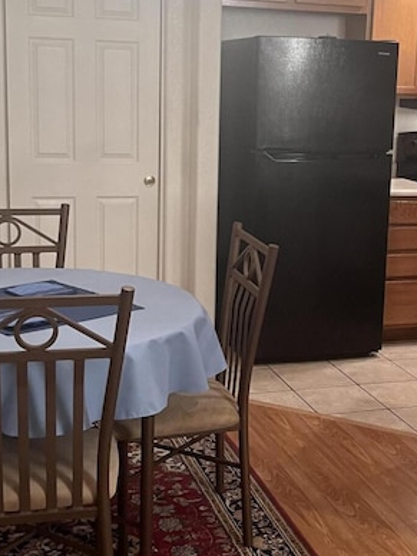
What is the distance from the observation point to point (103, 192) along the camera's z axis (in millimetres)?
4545

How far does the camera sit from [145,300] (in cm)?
283

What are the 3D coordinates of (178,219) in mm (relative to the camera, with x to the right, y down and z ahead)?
(-152, -300, 4647)

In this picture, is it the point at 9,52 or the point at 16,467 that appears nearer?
the point at 16,467

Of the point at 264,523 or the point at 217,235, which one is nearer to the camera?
the point at 264,523

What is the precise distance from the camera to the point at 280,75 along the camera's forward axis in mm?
4274

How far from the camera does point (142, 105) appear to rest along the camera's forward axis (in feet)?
14.8

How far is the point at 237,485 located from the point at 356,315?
5.31 feet

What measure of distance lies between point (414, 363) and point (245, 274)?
205 cm

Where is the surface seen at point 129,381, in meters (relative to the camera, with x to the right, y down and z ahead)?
(-0.20, 0.27, 2.35)

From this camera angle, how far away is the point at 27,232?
177 inches

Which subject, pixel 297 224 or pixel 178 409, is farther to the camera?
pixel 297 224

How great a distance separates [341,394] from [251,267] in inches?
51.9

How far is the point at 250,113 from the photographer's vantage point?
172 inches

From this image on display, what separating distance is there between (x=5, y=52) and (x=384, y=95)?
1846mm

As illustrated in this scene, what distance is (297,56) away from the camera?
14.0 ft

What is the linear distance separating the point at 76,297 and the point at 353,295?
2.79 m

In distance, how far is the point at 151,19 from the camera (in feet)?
14.6

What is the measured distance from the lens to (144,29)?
4446 mm

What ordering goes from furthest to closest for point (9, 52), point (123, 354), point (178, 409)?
point (9, 52)
point (178, 409)
point (123, 354)

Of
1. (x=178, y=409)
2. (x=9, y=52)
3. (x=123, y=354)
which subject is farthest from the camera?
(x=9, y=52)

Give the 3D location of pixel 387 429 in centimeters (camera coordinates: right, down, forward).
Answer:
(77, 65, 383)

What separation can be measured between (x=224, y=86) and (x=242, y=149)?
42 centimetres
